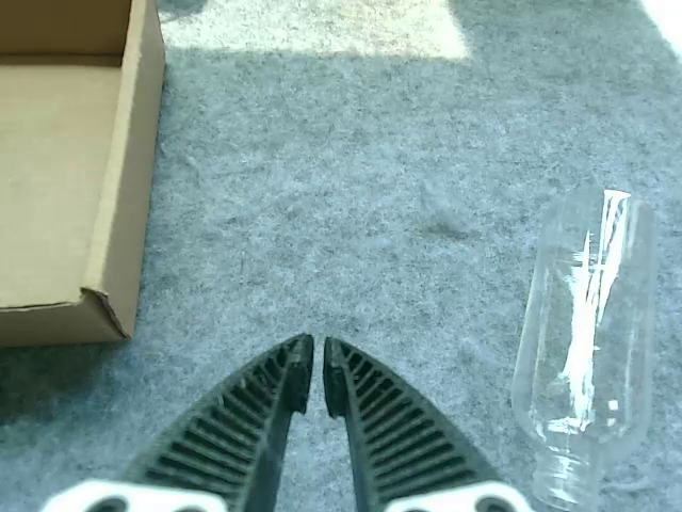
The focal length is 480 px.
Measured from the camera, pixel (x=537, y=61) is twenty-eight centimetres away.
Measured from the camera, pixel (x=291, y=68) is twenty-five centimetres away.
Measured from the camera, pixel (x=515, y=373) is eighteen centimetres away.
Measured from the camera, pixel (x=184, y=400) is sixteen centimetres away.
